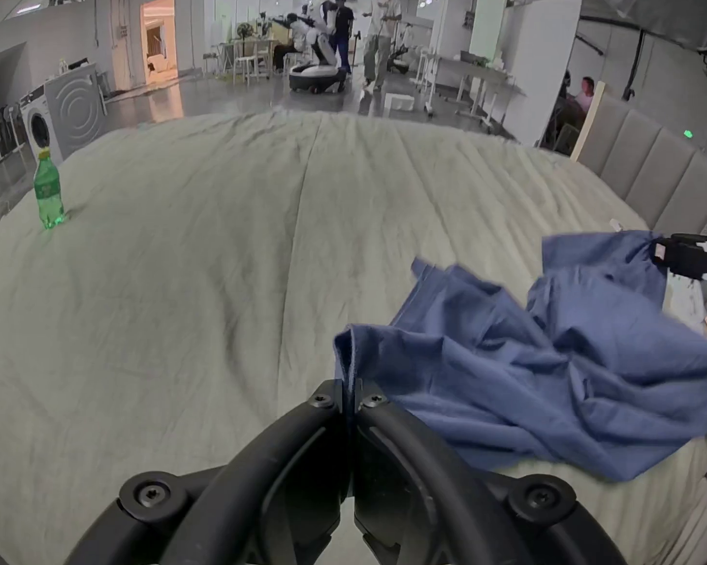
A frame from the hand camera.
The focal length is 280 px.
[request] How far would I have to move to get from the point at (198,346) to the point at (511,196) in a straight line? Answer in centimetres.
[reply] Estimated: 60.1 centimetres.
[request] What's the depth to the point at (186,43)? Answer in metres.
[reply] The camera is 3.828 metres from the point at (186,43).
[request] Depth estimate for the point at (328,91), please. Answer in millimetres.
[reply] Close to 3389 millimetres.
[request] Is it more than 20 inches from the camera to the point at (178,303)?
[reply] No.
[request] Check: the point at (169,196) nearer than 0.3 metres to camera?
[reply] No.
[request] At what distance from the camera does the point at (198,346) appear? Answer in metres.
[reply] Approximately 0.231 metres.
